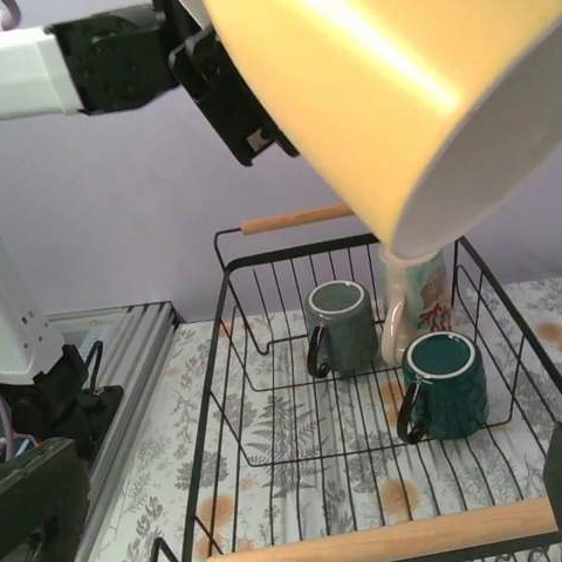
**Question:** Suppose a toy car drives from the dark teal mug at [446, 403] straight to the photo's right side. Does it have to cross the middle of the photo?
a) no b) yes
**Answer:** a

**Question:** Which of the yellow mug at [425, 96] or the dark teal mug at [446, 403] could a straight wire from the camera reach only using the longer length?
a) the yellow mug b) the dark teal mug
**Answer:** b

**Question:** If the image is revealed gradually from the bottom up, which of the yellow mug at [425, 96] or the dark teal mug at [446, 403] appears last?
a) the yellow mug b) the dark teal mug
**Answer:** a

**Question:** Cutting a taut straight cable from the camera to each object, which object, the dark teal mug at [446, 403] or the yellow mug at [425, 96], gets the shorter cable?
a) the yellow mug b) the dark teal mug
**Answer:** a

